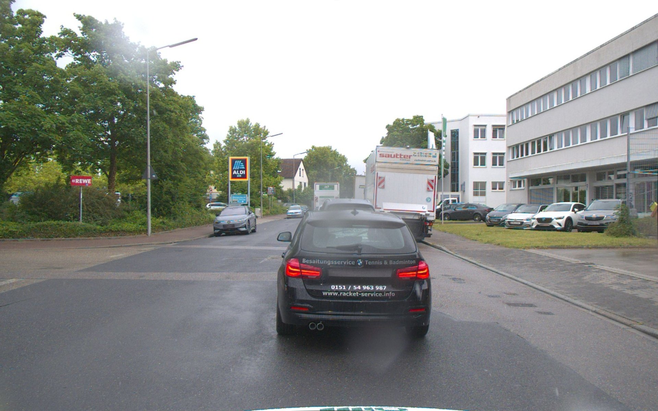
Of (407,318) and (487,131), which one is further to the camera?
(487,131)

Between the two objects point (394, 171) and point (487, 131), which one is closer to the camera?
point (394, 171)

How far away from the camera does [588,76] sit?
43138mm

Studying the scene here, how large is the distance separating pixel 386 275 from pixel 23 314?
17.6 feet

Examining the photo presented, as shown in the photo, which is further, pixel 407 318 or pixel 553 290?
pixel 553 290

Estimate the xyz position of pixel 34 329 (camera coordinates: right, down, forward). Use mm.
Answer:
(-3652, 1476, 6742)

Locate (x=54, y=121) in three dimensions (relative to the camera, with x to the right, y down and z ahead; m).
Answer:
(-11.65, -3.19, 23.04)

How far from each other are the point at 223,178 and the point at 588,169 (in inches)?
1668

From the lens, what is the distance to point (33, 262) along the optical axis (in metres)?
14.4

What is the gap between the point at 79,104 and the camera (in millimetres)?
26986

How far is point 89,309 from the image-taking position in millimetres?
8108

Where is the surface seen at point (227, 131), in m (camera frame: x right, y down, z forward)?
(-13.48, -8.48, 69.78)

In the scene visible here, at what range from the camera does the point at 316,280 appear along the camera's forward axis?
18.6 ft

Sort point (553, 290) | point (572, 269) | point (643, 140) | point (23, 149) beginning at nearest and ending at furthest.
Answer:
1. point (553, 290)
2. point (572, 269)
3. point (23, 149)
4. point (643, 140)

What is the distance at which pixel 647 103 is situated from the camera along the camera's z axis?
34906mm

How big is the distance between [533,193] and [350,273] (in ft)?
171

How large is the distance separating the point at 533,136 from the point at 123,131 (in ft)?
131

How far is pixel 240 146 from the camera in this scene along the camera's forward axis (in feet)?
225

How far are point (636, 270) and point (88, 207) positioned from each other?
70.8ft

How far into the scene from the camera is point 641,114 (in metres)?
38.8

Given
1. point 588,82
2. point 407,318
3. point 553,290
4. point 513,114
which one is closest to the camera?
point 407,318

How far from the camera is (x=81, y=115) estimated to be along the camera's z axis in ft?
79.7

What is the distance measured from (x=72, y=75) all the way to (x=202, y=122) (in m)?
14.4
